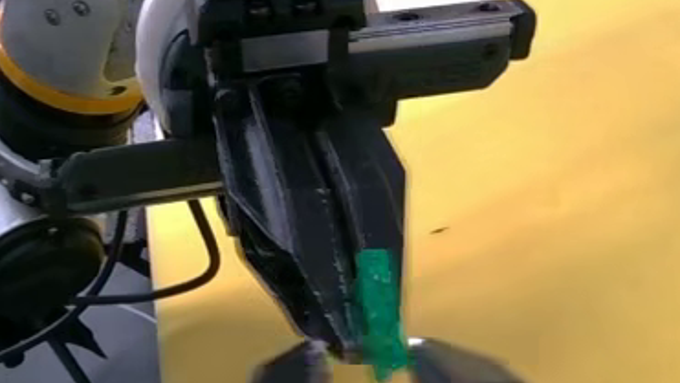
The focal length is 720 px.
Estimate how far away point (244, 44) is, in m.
0.148
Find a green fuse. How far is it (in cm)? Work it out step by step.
Location: (383, 341)
Opposite edges: (372, 250), (389, 377)
Span in pixels = sqrt((389 - 372)^2 + (377 - 250)^2) = 128 px
True span: about 2.0 cm
Depth = focal length * true span / span in pixels = 720 * 2.0 / 128 = 11.2 cm
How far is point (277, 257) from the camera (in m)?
0.125
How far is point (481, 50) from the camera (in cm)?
16.6
